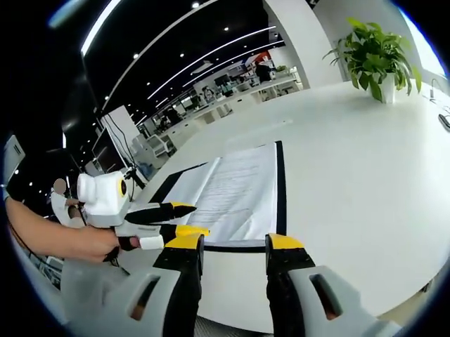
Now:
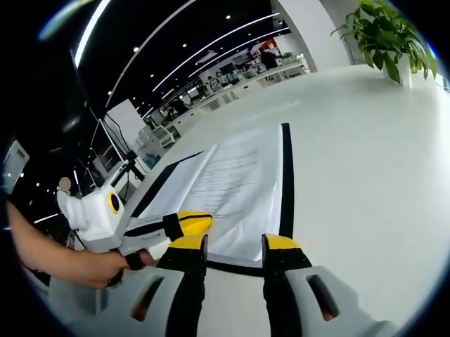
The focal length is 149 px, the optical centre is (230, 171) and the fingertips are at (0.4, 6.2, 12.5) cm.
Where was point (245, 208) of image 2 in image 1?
[251, 207]
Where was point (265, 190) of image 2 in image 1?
[266, 196]
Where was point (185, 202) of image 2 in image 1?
[198, 204]
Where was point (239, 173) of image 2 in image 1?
[243, 181]
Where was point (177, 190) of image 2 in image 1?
[188, 194]
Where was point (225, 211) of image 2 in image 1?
[234, 209]
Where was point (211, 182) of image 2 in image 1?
[219, 188]
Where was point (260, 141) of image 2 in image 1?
[258, 156]
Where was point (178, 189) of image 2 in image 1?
[188, 193]
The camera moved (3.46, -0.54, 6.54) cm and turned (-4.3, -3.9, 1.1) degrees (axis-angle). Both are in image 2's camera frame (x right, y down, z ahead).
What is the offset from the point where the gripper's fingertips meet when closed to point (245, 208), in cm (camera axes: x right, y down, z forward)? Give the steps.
Same point in image 1: (251, 207)
Lens distortion: small
With the camera's turn undone = (251, 207) rotated by (4.3, 3.9, -1.1) degrees = (262, 195)
Disparity in x = 262 - 245 = 17 px
Pixels from centre = 262 - 230 = 32 px
Depth = (focal length * move right - pixels from centre * move ahead) / disparity = (149 * 3.46 - 32 * 6.54) / 17 = (515.54 - 209.28) / 17 = 306.26 / 17 = 18.0 cm
Right of the camera = (x - centre x) * depth / focal length = (245 - 230) * 18.0 / 149 = 1.8 cm
Down from the camera = (y - centre y) * depth / focal length = (208 - 171) * 18.0 / 149 = 4.5 cm
From the fingertips = (right, down, depth) - fingertips = (1.8, 4.5, 18.0) - (0.4, 6.2, 12.5) = (1.4, -1.7, 5.5) cm
Between the fingers? no
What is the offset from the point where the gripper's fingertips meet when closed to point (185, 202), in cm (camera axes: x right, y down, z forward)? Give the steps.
Same point in image 1: (198, 204)
Lens distortion: small
With the camera's turn undone = (198, 204) rotated by (4.3, 3.9, -1.1) degrees = (209, 193)
Disparity in x = 209 - 185 = 24 px
Pixels from centre = 209 - 230 = -21 px
Depth = (focal length * move right - pixels from centre * move ahead) / disparity = (149 * 3.46 - (-21) * 6.54) / 24 = (515.54 - (-137.34)) / 24 = 652.88 / 24 = 27.2 cm
Right of the camera: about -8.6 cm
Down from the camera: about 5.9 cm
From the fingertips = (right, down, depth) - fingertips = (-8.6, 5.9, 27.2) - (0.4, 6.2, 12.5) = (-9.0, -0.3, 14.7) cm
Between the fingers? no
